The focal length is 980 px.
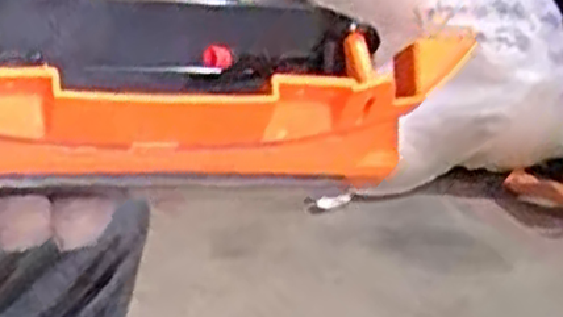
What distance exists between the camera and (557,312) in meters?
1.233

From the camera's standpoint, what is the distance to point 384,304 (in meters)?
1.414

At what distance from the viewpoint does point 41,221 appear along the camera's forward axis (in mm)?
351

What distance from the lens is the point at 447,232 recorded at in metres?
1.559

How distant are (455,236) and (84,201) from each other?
48.96 inches

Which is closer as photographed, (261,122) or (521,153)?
(261,122)

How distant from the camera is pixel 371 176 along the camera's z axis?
39.8 centimetres

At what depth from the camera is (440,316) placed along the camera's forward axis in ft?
4.391

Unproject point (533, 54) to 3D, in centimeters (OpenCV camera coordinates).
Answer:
(47.4, -19.6, 190.2)

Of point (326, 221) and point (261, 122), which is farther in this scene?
point (326, 221)

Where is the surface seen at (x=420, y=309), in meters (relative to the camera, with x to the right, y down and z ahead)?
(0.188, 0.206, 1.351)

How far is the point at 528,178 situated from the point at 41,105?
4.759ft

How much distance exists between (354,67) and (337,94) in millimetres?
19

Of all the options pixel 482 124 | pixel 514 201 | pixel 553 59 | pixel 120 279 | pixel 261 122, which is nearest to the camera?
pixel 261 122

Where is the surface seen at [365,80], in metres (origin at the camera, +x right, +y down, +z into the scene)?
(0.030, -0.028, 0.363)

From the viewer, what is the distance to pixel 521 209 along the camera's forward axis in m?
1.682

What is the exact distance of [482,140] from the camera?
151.2 centimetres

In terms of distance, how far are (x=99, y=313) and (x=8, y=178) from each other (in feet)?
0.986

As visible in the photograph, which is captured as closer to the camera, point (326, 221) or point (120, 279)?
point (120, 279)

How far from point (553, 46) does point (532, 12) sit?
112 millimetres

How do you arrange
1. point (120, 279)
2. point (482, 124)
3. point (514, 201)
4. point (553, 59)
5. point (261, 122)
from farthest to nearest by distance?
point (553, 59)
point (514, 201)
point (482, 124)
point (120, 279)
point (261, 122)

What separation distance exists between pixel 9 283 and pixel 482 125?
41.65 inches

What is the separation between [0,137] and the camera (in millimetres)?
325
